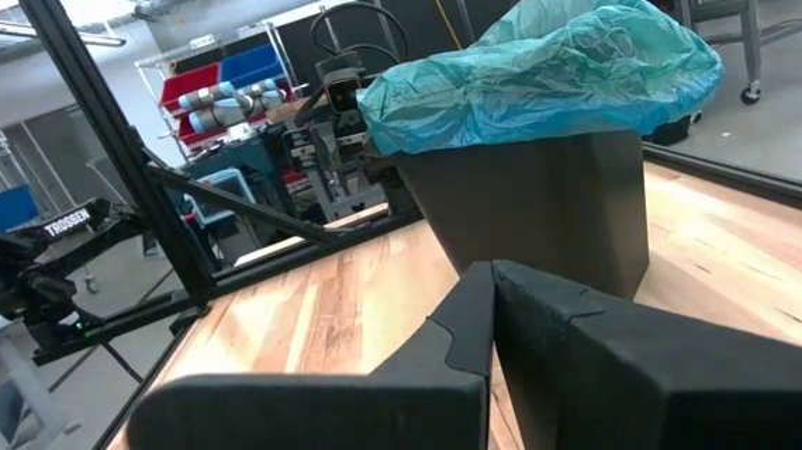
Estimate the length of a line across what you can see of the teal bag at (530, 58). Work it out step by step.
True size ≈ 21.7 cm
Endpoints: (387, 71), (706, 44)
Apparent size = sqrt((706 - 387)^2 + (71 - 44)^2) = 320 px
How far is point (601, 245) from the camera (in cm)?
34.4
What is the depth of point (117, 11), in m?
4.483
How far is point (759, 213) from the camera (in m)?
0.459
